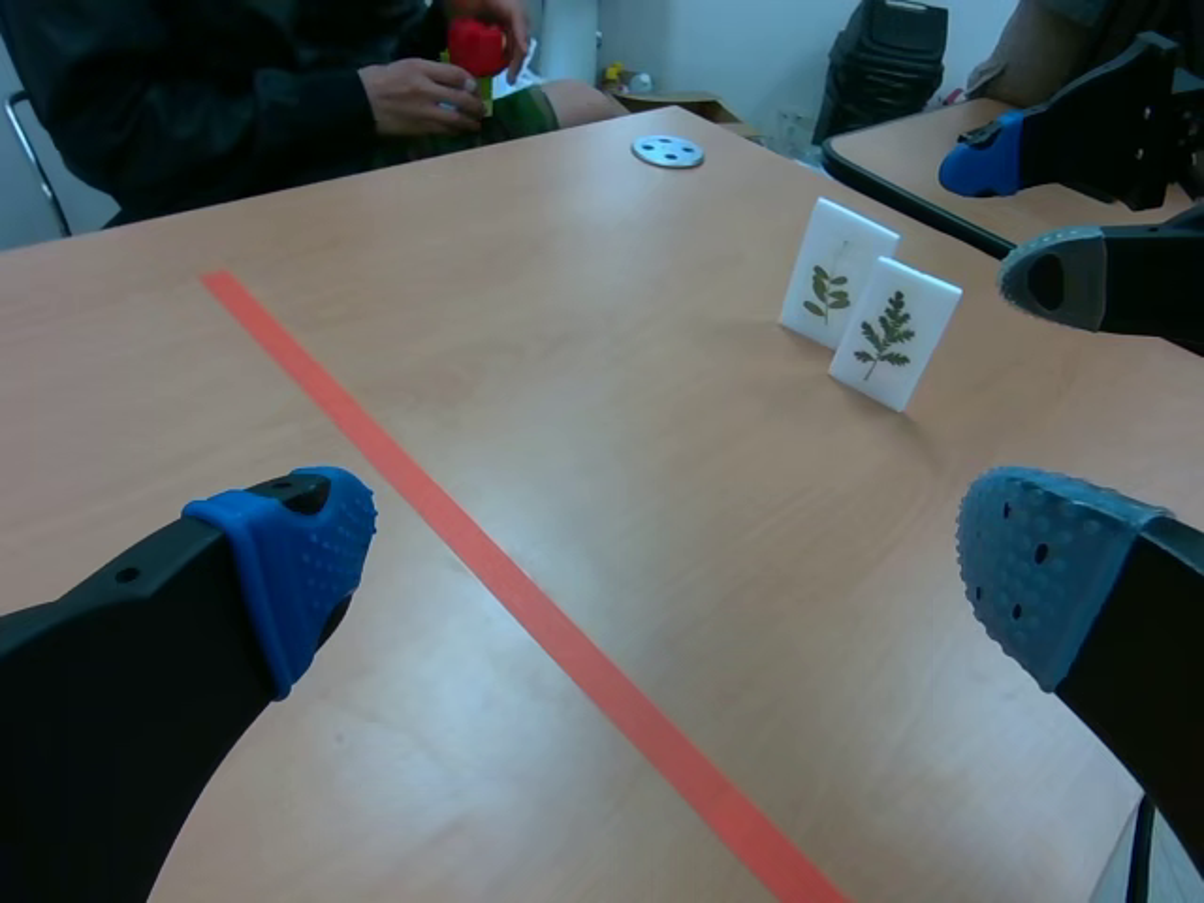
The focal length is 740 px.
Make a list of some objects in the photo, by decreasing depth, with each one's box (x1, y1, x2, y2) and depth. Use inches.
- white perforated disc: [632, 135, 705, 169], 28.6 in
- white leaf-print card: [781, 198, 899, 348], 19.1 in
- white leaf-print card: [830, 258, 963, 412], 17.8 in
- red tape strip: [201, 273, 845, 903], 11.1 in

